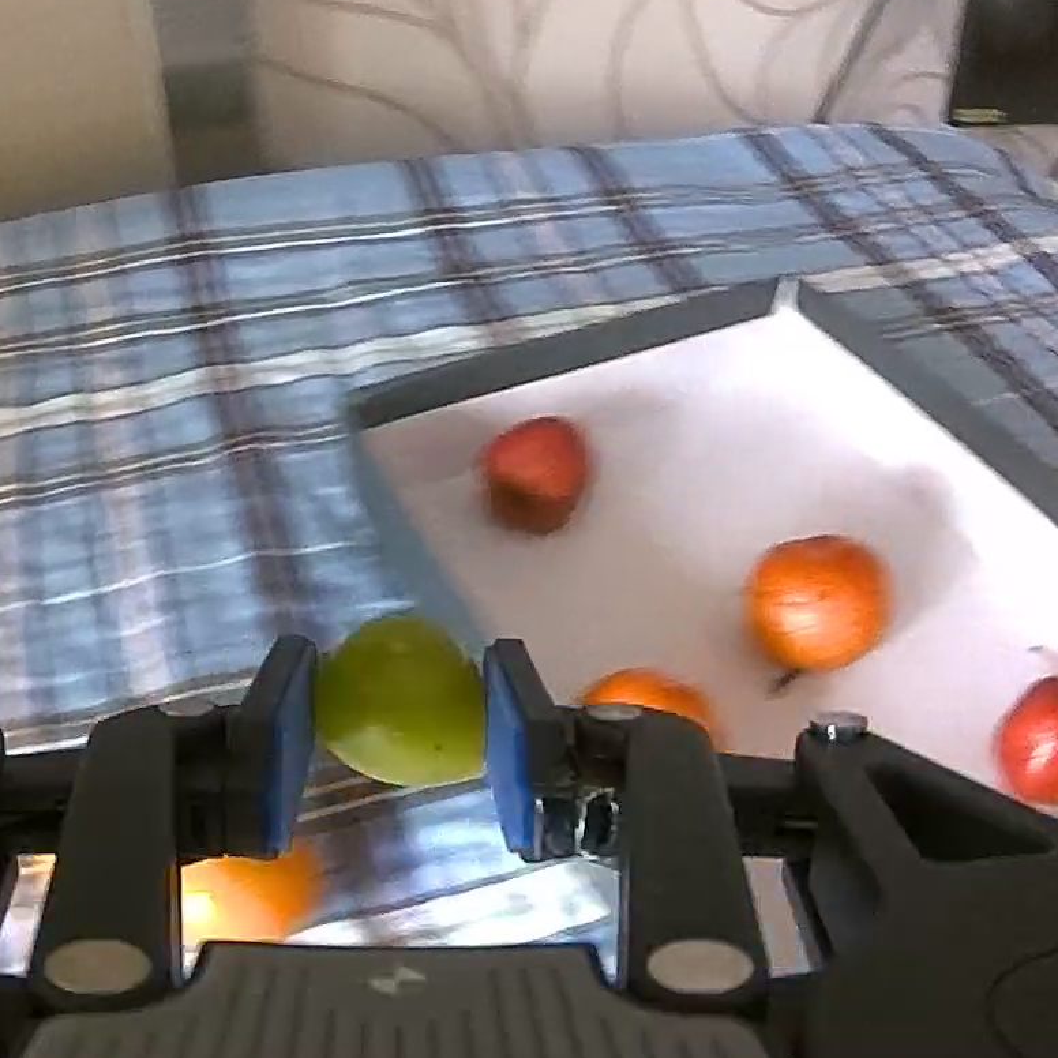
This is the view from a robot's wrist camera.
Would moving the plaid blue cloth at x=36, y=477 left or right bring it to the horizontal centre of the image? Answer: right
Direction check: does moving the plaid blue cloth at x=36, y=477 to the green fruit at x=400, y=705 mean going left or right in the image? Answer: right
Relative position in the image: is the plaid blue cloth at x=36, y=477 right or left of the red apple at x=536, y=472? Answer: left
Is the red apple at x=536, y=472 narrow enough for gripper fingers that max out at 10 millimeters? Answer: no
The plaid blue cloth at x=36, y=477 is where the green fruit at x=400, y=705 needs to go. Does it have to move closer to the camera or farther from the camera? Answer: farther
Taking the green fruit at x=400, y=705 as the starting point, is the plaid blue cloth at x=36, y=477 up or down in the frame? Answer: up
Image-space vertical direction of the red apple at x=536, y=472 relative to the green fruit at x=400, y=705: up or down? Answer: up
which direction in depth does the green fruit at x=400, y=705 travel to get to the red apple at x=536, y=472: farther from the camera or closer to it? Answer: farther
